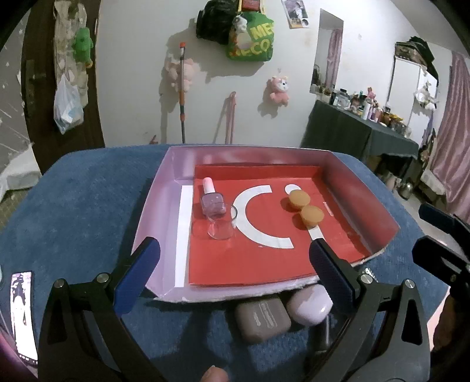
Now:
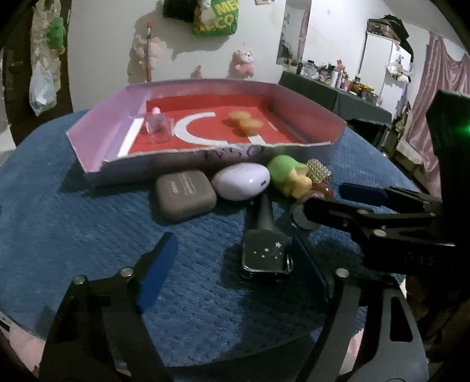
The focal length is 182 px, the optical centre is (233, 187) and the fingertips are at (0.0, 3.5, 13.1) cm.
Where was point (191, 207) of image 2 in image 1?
[271, 336]
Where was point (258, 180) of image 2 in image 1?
[327, 309]
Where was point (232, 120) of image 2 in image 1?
[291, 204]
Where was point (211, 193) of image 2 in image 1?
[287, 321]
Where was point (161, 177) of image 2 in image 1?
[241, 306]
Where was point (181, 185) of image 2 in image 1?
[263, 316]
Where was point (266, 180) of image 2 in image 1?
[331, 305]
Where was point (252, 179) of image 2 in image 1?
[323, 308]
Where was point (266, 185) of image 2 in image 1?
[330, 308]
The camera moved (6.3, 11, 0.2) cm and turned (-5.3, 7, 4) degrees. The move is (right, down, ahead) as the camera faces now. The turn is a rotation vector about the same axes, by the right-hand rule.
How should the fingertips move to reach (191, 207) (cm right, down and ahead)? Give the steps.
Same point in image 1: (271, 336)
Lens distortion: too large to triangulate
Depth ≈ 14.0 cm
Right of the camera = (x - centre x) · depth / focal length = (191 - 233) · 14.0 / 182 = -3.2 cm
Down from the camera = (y - centre y) · depth / focal length = (207 - 187) · 14.0 / 182 = 1.5 cm
Offset = (right, down, depth) - fingertips = (-3.2, 1.5, 14.0) - (0.0, 3.5, 13.1) = (-3.2, -2.0, 0.9) cm
Between the fingers? maybe
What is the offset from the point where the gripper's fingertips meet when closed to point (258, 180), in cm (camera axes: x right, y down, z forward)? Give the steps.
Same point in image 1: (327, 309)
Lens distortion: too large to triangulate
Depth ≈ 15.2 cm
Right of the camera = (x - centre x) · depth / focal length = (258 - 233) · 15.2 / 182 = 2.1 cm
Down from the camera = (y - centre y) · depth / focal length = (180 - 187) · 15.2 / 182 = -0.6 cm
Offset = (right, down, depth) - fingertips = (2.1, -0.6, 15.2) - (0.0, 3.5, 13.1) = (2.1, -4.1, 2.1) cm
Between the fingers? no
